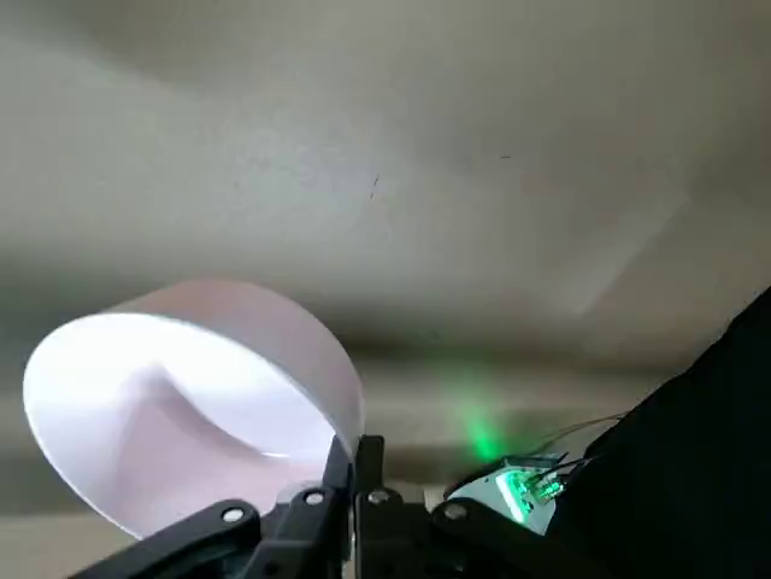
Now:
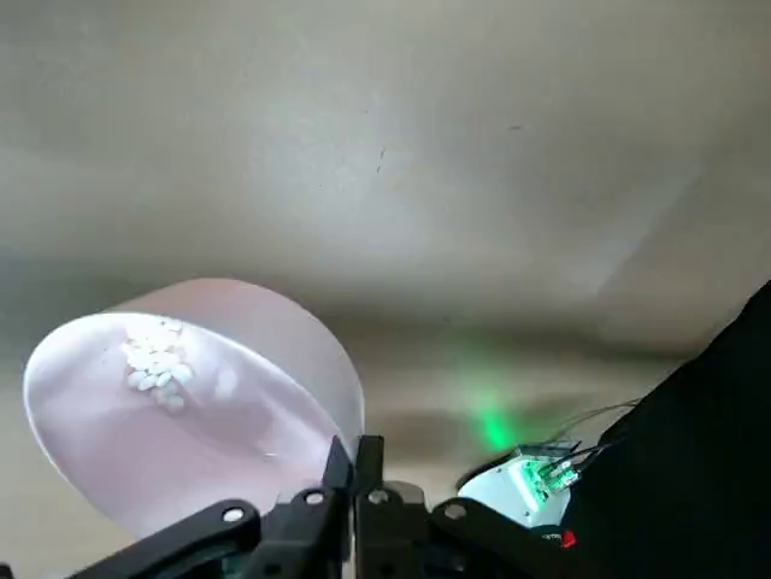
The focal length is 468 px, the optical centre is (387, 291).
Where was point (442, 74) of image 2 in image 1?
[438, 108]
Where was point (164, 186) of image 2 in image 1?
[167, 209]
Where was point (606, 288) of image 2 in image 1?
[594, 308]
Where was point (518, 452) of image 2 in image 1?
[506, 463]
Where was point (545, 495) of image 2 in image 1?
[530, 505]
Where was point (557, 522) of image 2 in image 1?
[542, 532]
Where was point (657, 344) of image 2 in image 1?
[642, 361]
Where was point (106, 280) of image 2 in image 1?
[107, 296]
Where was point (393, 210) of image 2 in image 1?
[388, 233]
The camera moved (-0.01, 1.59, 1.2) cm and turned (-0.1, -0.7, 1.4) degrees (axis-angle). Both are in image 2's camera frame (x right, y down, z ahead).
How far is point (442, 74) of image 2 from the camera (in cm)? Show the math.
In image 1: (438, 108)
Lens distortion: small
With the camera's turn undone = (438, 108) rotated by (0.1, 0.7, -1.4) degrees = (439, 106)
Shift in y = 106 − 74 = 32 px
Pixels from centre = 106 − 291 = -185 px
Depth = (focal length × move down − pixels from centre × move ahead) ÷ shift = (468 × 1.59 − (-185) × 1.2) ÷ 32 = (744.12 − (-222)) ÷ 32 = 966.12 ÷ 32 = 30.2 cm
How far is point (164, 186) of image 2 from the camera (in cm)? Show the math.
In image 1: (167, 209)
Lens distortion: small
With the camera's turn undone = (167, 209) rotated by (0.1, 0.7, -1.4) degrees = (172, 214)
Shift in y = 214 − 186 = 28 px
Pixels from centre = 214 − 291 = -77 px
Depth = (focal length × move down − pixels from centre × move ahead) ÷ shift = (468 × 1.59 − (-77) × 1.2) ÷ 28 = (744.12 − (-92.4)) ÷ 28 = 836.52 ÷ 28 = 29.9 cm
